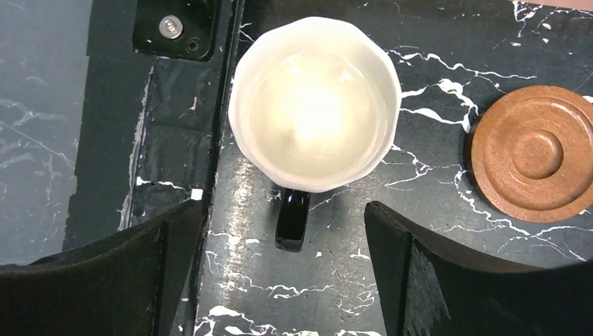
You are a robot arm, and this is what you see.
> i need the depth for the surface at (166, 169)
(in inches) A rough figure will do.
10 in
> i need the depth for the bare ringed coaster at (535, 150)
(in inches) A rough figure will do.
10 in
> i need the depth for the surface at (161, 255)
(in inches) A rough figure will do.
4 in
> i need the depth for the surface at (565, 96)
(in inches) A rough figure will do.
9 in
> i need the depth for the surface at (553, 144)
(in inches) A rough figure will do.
10 in
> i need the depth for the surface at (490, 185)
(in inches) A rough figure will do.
9 in
